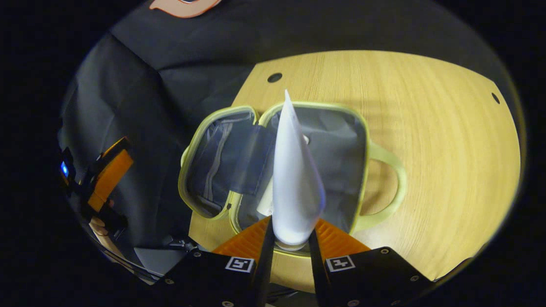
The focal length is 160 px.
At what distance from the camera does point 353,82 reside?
334 millimetres

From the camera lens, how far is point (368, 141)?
0.215 meters

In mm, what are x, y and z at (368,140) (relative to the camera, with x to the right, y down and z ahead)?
(149, -22, 215)

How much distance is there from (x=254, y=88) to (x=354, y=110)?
14.98 inches

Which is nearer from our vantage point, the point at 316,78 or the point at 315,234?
the point at 315,234

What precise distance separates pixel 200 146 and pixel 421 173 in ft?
1.759

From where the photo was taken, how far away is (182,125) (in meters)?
0.673

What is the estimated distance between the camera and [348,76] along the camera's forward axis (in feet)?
1.140

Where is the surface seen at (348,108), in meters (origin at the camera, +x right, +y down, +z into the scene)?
(0.131, -0.089, 0.245)

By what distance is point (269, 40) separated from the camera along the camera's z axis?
380 mm

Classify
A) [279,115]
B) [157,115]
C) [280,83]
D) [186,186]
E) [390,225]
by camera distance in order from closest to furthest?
[390,225] < [279,115] < [186,186] < [280,83] < [157,115]

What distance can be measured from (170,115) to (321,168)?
0.681 meters

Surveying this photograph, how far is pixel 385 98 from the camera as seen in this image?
0.924ft

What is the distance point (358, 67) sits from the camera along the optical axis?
339mm

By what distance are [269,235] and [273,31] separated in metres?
0.527

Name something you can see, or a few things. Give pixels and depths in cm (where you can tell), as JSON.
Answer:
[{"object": "wooden table", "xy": [438, 139]}, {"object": "loop handle", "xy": [389, 179], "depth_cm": 23.2}, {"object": "white tube", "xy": [293, 184]}, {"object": "small suitcase", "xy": [365, 139], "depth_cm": 22.4}]

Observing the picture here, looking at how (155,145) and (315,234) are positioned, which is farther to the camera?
(155,145)

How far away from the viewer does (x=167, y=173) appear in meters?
0.665
